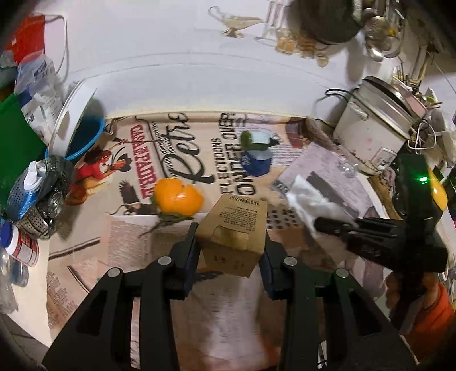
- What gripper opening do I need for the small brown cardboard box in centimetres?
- 3.9 cm
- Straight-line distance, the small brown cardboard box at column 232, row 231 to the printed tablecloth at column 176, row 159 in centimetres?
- 29.2 cm
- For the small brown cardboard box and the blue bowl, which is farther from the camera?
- the blue bowl
